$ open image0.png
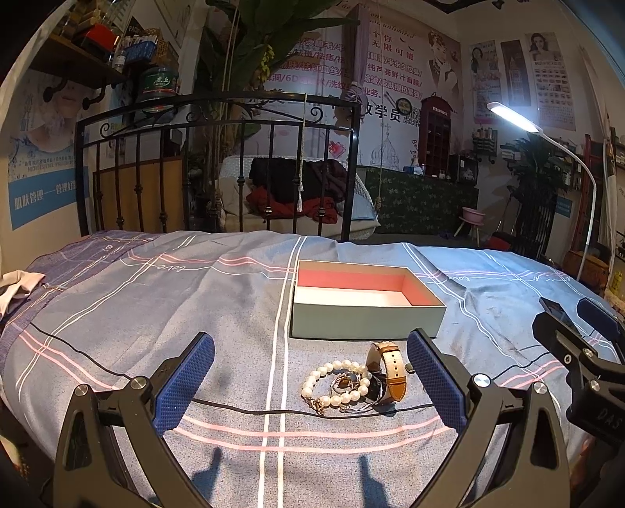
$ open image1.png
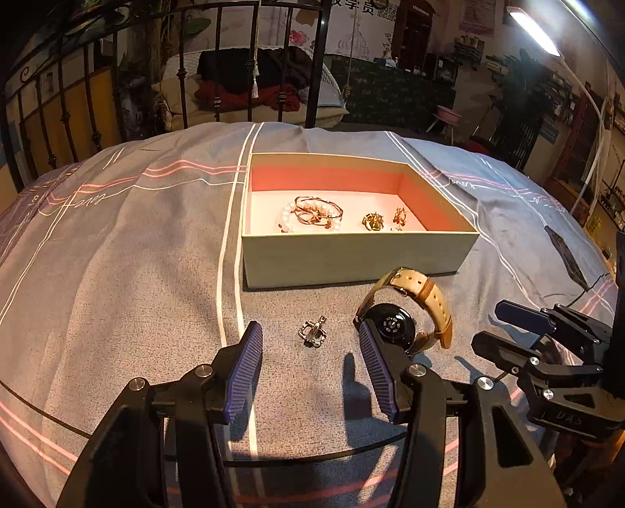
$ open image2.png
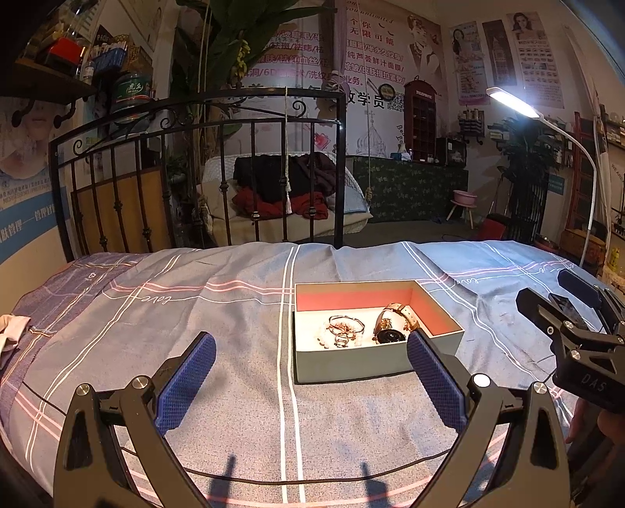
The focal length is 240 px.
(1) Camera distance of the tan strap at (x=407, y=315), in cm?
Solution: approximately 35.9 centimeters
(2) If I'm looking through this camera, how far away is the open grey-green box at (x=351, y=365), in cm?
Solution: approximately 23.3 centimeters
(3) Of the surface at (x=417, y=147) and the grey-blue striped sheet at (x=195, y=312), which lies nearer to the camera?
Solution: the grey-blue striped sheet at (x=195, y=312)
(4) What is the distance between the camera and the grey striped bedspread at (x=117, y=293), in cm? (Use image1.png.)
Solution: approximately 14.4 centimeters
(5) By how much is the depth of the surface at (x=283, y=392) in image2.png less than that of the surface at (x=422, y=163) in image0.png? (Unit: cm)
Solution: 253.6 centimeters
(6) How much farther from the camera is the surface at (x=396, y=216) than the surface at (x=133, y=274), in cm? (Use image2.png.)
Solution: approximately 218.2 centimeters
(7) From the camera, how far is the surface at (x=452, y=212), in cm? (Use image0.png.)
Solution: approximately 274.4 centimeters
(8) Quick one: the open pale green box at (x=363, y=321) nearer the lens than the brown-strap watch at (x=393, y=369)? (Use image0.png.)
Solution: no
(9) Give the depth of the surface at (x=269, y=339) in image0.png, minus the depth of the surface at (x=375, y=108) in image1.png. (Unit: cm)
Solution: -184.9 centimeters
